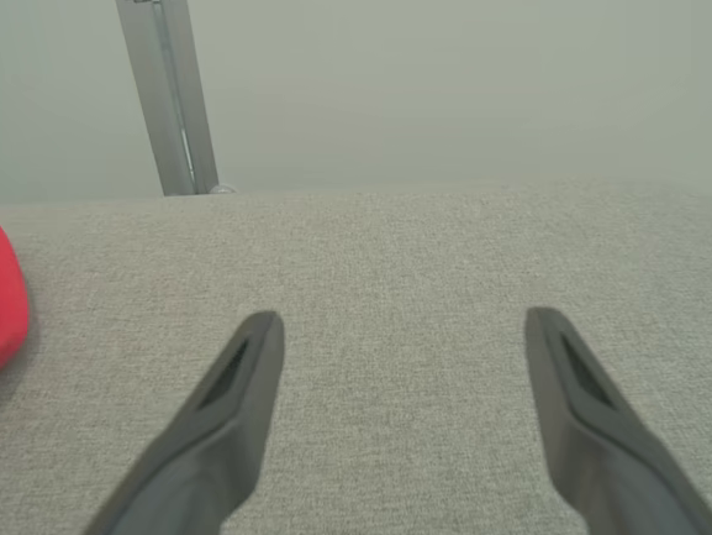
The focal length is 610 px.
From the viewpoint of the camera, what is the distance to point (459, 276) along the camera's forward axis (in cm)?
35.0

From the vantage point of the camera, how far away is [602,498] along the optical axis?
73 millimetres

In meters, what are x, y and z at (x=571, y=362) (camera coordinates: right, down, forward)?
(0.033, 0.015, 0.092)

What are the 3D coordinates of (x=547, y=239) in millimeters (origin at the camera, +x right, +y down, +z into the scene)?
(123, -18, 389)

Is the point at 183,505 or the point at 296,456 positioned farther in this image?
the point at 296,456

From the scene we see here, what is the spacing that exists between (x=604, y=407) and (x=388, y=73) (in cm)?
69.2

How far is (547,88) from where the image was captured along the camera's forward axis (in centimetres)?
73.4

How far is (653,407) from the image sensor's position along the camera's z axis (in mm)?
257

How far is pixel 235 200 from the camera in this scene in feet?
1.551

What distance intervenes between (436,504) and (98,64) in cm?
67.1

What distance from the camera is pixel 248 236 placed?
39.9 cm

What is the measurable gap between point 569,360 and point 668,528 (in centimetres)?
3.1

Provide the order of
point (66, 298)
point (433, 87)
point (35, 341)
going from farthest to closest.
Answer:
point (433, 87) → point (66, 298) → point (35, 341)

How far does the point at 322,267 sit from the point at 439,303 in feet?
0.250

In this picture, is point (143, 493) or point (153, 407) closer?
point (143, 493)

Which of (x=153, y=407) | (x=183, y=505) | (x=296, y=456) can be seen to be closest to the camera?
(x=183, y=505)

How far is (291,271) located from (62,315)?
12.3cm

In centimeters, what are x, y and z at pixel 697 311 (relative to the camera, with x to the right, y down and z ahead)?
(18.3, 2.4, 31.8)

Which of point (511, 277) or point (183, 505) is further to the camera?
point (511, 277)

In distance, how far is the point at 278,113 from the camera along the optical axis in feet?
2.470

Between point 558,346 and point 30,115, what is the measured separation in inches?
31.27

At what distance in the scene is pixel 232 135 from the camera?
769mm

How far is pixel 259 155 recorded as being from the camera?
78.3 centimetres
